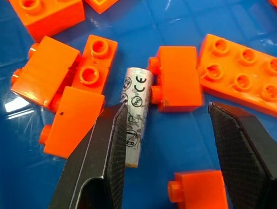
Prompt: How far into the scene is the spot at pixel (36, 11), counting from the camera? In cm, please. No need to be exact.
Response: 10 centimeters

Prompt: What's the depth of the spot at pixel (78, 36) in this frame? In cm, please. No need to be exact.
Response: 13 centimeters

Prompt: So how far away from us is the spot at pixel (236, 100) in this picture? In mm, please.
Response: 122 millimeters

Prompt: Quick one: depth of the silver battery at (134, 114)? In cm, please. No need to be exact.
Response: 11 centimeters

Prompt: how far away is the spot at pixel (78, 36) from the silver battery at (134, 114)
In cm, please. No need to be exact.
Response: 6 centimeters

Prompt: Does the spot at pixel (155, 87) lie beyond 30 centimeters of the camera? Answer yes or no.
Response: no

